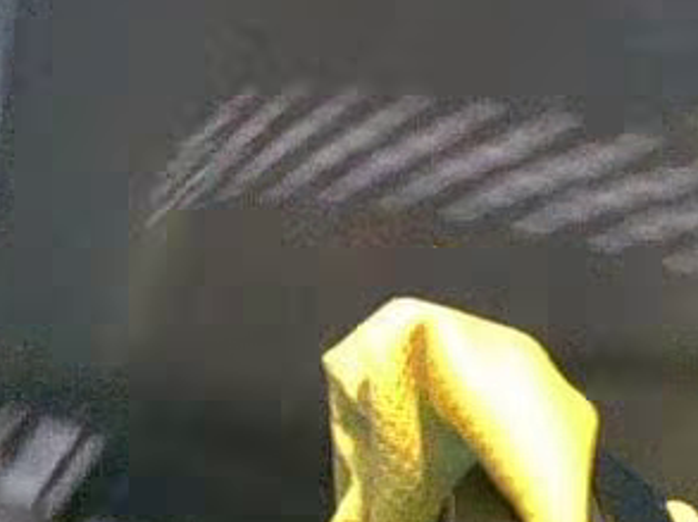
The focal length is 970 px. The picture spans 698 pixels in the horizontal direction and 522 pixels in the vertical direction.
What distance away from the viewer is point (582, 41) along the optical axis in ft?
0.878

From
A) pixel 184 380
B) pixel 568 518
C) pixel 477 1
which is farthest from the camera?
pixel 184 380

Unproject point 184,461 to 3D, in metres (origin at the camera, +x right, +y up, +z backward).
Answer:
(-0.054, -0.067, -0.322)

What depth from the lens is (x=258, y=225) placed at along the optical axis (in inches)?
12.50

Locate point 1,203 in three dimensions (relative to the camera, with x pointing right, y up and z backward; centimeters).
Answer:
(-12.2, 1.9, -35.6)

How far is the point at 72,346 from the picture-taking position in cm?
35.0

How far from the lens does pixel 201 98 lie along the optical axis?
0.323m

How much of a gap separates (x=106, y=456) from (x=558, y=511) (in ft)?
0.883

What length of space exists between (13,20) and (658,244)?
0.759 ft

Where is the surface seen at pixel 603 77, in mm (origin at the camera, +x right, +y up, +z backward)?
(70, 50, -265)

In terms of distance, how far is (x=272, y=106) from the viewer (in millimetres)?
312

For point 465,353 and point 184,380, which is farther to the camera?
point 184,380

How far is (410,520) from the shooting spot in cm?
10.2

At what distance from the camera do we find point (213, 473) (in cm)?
31.7

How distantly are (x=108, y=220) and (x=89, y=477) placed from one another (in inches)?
3.44

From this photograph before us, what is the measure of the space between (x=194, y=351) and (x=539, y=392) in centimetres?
24.9

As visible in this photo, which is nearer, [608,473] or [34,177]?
[608,473]

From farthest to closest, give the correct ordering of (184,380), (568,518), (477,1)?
(184,380)
(477,1)
(568,518)

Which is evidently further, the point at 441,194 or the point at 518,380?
the point at 441,194

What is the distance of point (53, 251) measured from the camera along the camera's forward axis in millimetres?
349

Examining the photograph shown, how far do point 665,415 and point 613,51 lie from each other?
10.2 cm

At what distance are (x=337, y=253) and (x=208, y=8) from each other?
89 mm

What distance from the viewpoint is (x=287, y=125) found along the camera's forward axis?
1.018 feet
